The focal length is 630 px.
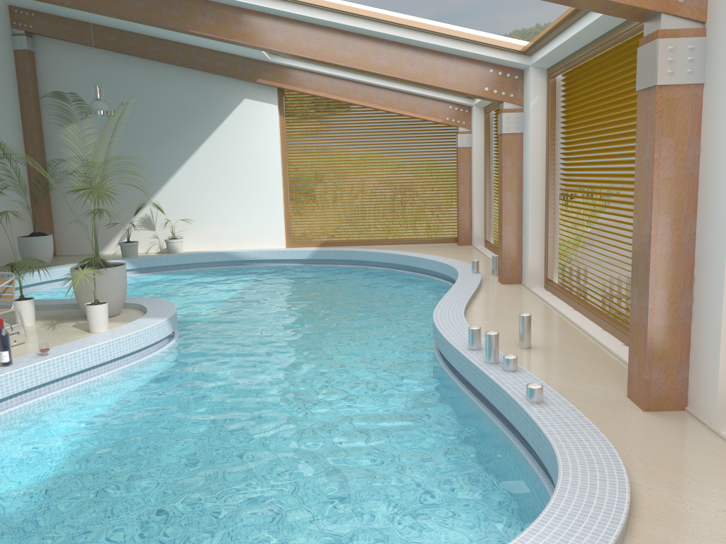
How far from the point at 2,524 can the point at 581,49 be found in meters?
6.92

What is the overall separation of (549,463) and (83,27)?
545 inches

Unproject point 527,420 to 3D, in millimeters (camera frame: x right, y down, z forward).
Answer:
(1104, 995, 4210)

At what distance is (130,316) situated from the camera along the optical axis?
793 centimetres

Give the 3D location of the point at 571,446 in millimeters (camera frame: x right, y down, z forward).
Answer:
(1221, 1022, 3678)

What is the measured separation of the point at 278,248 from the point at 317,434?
10.2 meters

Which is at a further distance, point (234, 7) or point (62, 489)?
point (234, 7)

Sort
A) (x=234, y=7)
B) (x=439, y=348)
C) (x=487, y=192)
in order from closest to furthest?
(x=439, y=348) < (x=234, y=7) < (x=487, y=192)

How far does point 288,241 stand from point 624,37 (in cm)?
995

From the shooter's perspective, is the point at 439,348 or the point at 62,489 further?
the point at 439,348

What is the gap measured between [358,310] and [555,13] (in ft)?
40.9

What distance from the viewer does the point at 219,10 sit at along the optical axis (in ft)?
28.9

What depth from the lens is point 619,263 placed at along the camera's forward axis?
17073mm

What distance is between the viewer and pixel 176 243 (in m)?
14.1

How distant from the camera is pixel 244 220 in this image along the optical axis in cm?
1459

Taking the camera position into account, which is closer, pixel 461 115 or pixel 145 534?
pixel 145 534

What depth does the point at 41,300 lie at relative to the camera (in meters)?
8.80

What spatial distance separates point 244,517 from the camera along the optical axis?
3658 millimetres

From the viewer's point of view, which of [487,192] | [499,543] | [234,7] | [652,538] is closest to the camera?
[652,538]

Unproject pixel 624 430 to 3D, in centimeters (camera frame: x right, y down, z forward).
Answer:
(169, 103, 407)

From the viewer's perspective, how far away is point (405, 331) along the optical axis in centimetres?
778

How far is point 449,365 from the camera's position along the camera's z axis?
639cm

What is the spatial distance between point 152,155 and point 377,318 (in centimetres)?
839
